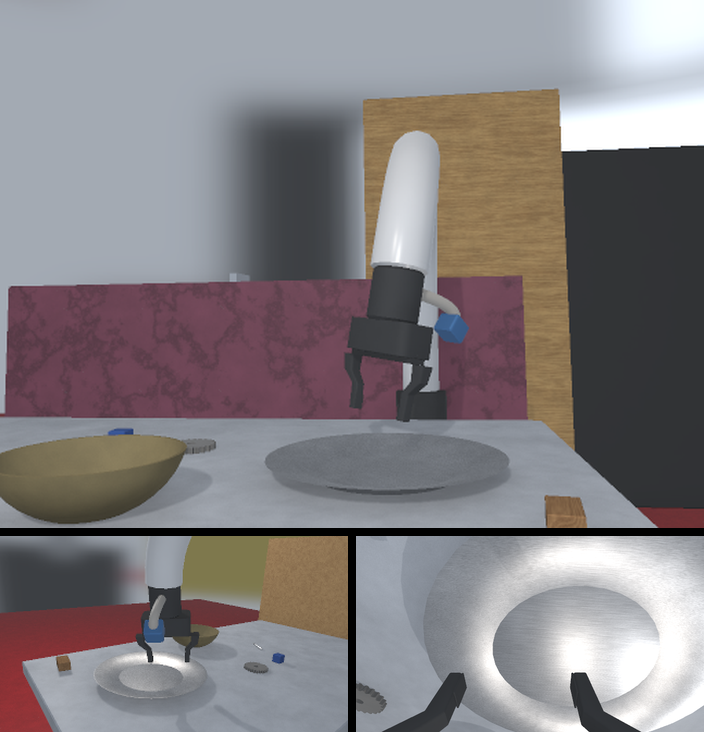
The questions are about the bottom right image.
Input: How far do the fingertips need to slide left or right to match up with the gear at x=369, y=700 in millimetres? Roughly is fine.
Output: 182 mm to the left
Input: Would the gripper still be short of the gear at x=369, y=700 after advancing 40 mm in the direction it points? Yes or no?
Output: yes
